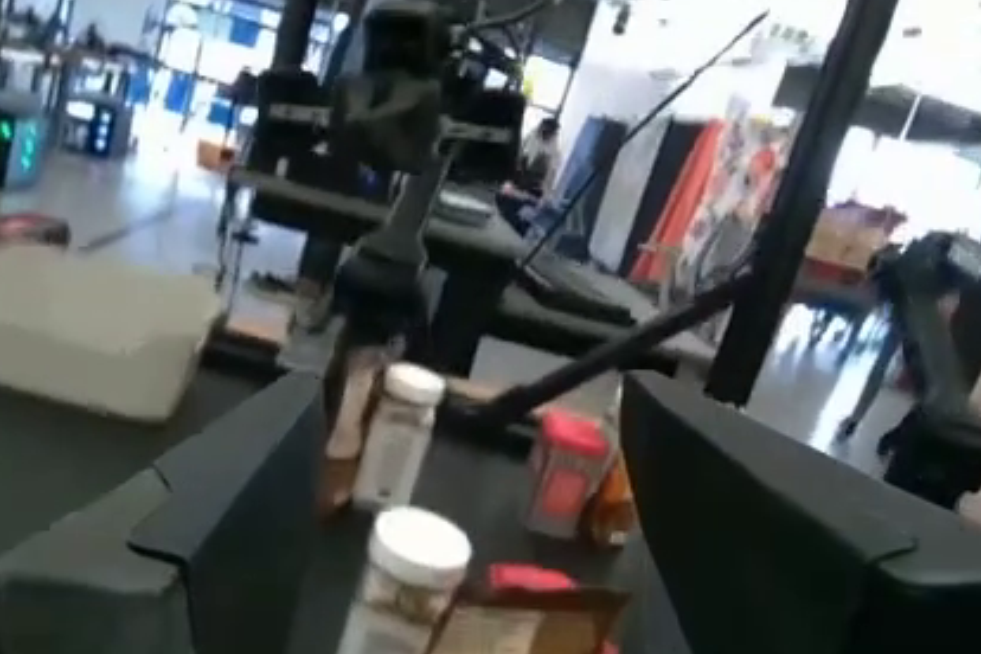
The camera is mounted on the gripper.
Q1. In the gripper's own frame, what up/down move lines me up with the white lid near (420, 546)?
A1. 17.0 centimeters down

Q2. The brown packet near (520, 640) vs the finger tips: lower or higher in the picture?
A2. lower

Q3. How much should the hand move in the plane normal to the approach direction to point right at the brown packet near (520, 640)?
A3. 4.0 centimeters right and 19.2 centimeters down

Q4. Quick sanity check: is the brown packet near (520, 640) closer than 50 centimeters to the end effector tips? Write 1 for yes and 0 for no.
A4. 1

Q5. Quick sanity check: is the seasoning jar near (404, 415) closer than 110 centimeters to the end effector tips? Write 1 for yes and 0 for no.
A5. 1

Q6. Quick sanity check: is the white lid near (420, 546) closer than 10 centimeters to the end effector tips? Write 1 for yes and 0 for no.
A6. 0

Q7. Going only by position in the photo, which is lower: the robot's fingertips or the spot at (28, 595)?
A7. the spot at (28, 595)

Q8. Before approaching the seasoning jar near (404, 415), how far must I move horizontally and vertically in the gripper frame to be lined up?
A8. 0.7 centimeters left and 22.0 centimeters down

